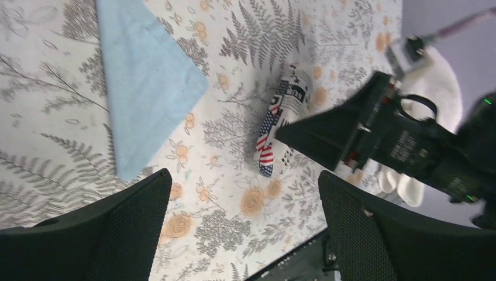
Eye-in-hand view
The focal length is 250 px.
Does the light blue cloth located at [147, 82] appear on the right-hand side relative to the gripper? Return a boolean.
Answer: false
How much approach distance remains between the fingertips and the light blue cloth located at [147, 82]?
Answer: 0.114 metres
